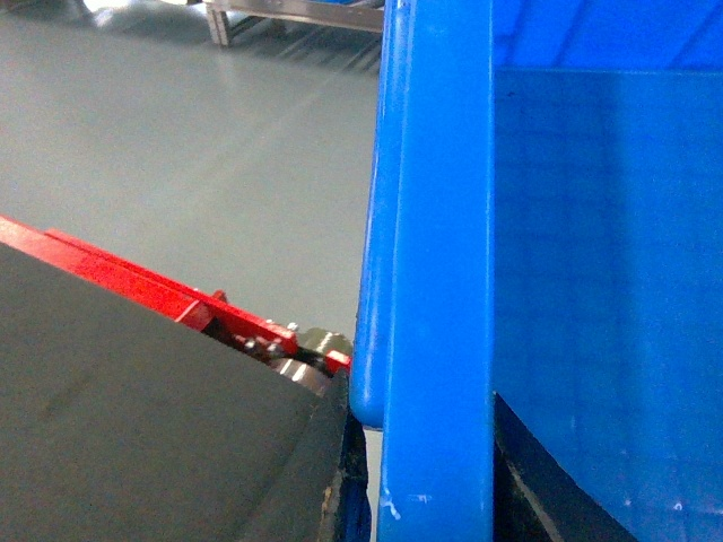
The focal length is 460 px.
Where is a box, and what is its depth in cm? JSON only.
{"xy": [436, 281], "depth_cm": 7.0}
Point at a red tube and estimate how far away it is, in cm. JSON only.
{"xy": [137, 281], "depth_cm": 50.2}
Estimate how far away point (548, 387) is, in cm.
22.0
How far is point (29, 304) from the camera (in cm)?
44.7
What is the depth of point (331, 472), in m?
0.071
